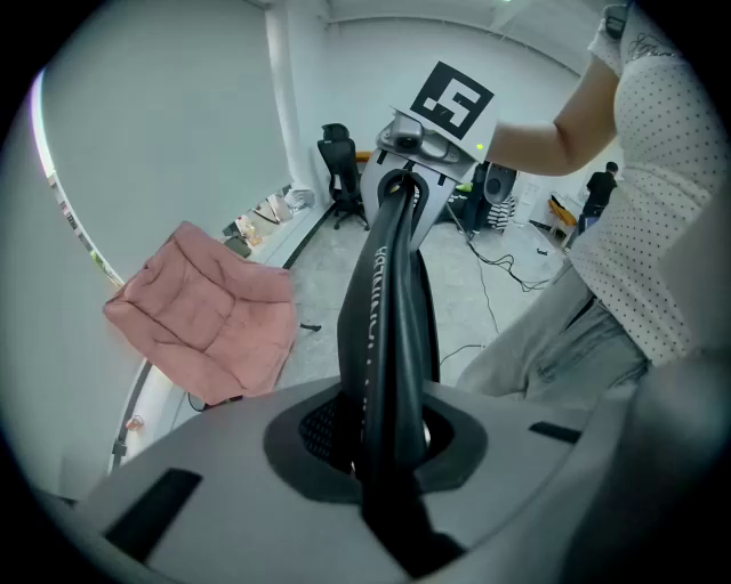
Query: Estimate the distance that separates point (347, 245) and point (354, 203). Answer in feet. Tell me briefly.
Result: Best guess: 2.0 feet.
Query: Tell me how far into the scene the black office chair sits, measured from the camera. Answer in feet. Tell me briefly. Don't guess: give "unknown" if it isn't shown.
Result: Maybe 5.3 feet.
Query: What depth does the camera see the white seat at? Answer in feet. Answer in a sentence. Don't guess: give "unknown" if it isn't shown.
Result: unknown
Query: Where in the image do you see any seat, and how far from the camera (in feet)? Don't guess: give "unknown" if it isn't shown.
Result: (211, 314), 2.3 feet
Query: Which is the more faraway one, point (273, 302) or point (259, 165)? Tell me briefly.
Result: Farther: point (259, 165)
